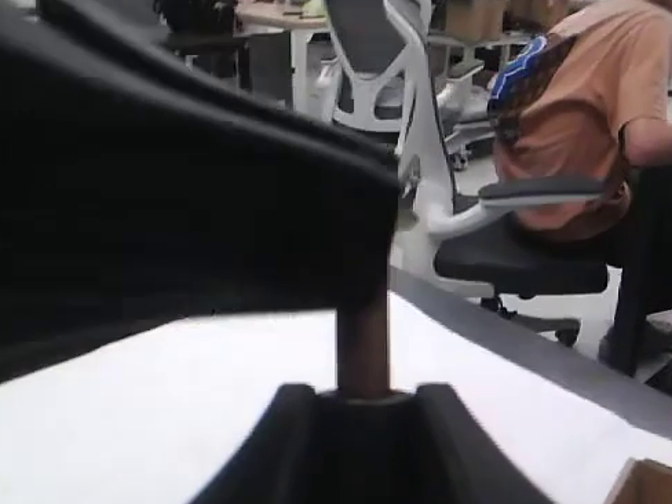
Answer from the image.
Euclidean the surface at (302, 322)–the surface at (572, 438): 30.0 cm
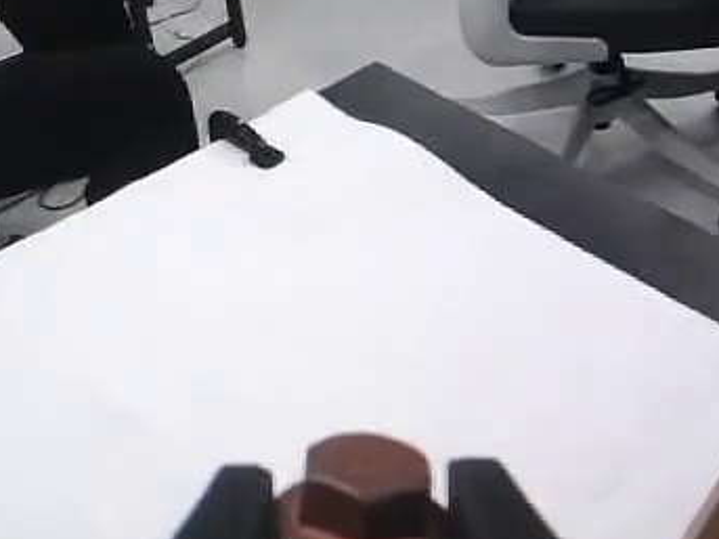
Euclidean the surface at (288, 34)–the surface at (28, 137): 121.3 cm
